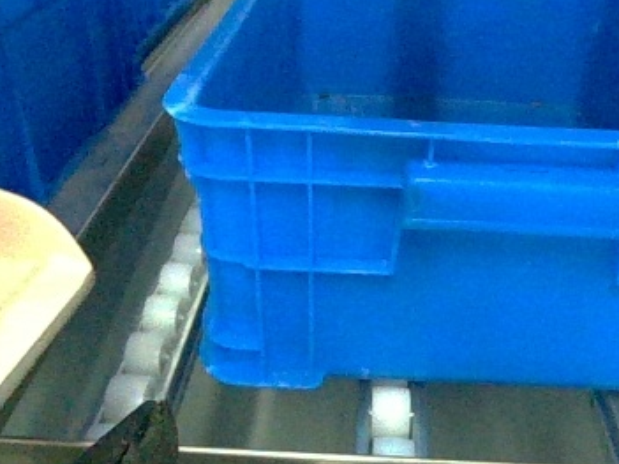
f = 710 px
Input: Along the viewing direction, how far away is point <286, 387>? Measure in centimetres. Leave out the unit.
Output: 40.8
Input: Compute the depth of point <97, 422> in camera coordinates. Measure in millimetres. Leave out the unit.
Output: 396
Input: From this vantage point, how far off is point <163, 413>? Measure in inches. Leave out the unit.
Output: 4.0
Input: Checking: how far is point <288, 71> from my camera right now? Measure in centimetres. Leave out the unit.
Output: 65.6
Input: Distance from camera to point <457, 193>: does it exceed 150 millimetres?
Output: Yes.
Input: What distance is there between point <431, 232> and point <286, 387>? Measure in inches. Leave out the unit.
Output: 5.3
